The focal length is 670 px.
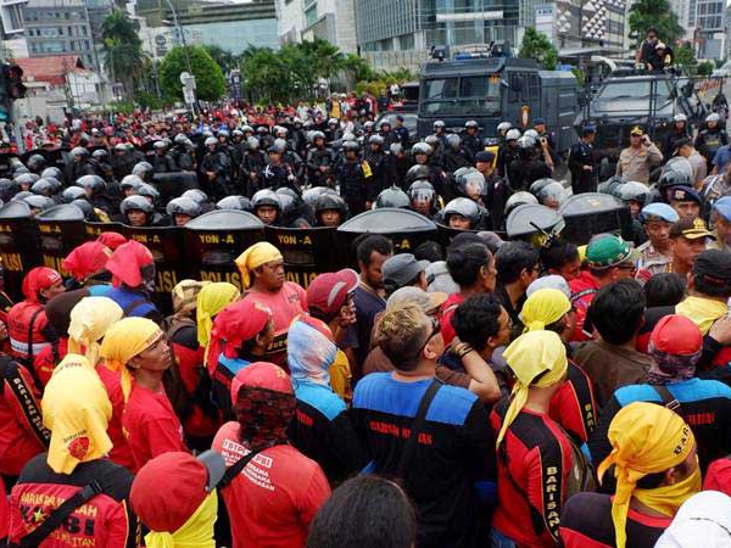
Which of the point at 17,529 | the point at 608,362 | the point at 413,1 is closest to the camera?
the point at 17,529

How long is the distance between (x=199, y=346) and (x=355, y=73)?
57.3 meters

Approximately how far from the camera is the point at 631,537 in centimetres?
206

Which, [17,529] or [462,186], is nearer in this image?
[17,529]

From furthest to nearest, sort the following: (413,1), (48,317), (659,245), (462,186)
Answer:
(413,1) → (462,186) → (659,245) → (48,317)

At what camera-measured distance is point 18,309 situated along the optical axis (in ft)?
14.4

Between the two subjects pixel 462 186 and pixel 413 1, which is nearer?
pixel 462 186

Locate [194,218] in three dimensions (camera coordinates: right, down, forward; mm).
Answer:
(-1739, -563, 6774)

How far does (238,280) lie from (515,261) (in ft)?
9.76

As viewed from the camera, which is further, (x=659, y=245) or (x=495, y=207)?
(x=495, y=207)

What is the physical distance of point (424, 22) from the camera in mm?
70846

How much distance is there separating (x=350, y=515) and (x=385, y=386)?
3.97 ft

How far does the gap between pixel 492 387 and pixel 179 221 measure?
197 inches

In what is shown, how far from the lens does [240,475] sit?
8.24 ft

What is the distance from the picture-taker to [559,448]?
8.17 feet

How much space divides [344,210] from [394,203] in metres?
0.66

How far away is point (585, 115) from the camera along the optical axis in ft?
49.6

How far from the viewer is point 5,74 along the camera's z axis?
1198 cm

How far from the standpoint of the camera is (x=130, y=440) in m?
3.15

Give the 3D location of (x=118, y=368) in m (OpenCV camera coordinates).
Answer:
(-1.22, 0.47, 3.29)

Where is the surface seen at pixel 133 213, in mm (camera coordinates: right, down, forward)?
(-2557, -665, 7352)

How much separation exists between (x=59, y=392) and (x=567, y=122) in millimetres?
18404

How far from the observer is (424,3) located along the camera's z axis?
70.3 meters
